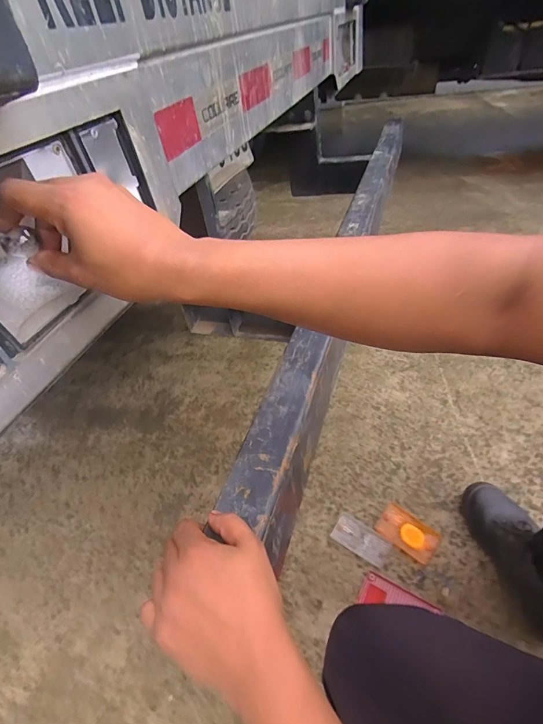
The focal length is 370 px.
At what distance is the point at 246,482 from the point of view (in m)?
0.389

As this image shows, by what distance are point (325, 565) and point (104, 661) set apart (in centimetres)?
46.1

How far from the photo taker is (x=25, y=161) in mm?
290

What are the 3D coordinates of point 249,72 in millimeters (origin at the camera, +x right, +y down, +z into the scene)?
(-36, -462, 596)

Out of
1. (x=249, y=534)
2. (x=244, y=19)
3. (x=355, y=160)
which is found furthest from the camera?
(x=355, y=160)

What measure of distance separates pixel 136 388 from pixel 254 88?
0.920 metres

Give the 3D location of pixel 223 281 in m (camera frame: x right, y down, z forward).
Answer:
(-0.036, -0.059, 0.276)

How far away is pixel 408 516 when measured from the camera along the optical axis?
0.829m

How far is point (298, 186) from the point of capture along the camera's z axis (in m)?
1.194

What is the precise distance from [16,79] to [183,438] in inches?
37.35

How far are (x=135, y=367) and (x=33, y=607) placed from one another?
2.344ft

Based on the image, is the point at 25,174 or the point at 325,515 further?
the point at 325,515

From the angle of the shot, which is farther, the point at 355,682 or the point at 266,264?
the point at 355,682

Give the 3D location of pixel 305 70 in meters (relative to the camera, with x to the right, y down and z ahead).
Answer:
(0.080, -0.673, 0.862)

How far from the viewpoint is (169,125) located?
1.418 ft

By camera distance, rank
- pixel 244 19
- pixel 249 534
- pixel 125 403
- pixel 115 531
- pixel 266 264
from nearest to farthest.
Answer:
pixel 266 264
pixel 249 534
pixel 244 19
pixel 115 531
pixel 125 403

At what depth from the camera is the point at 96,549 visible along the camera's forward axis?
0.868 m

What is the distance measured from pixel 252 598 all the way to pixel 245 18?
738mm

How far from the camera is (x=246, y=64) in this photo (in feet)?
1.921

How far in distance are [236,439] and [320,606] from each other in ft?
1.477

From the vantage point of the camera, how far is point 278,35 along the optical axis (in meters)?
0.671

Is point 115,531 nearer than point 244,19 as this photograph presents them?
No

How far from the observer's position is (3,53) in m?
0.206
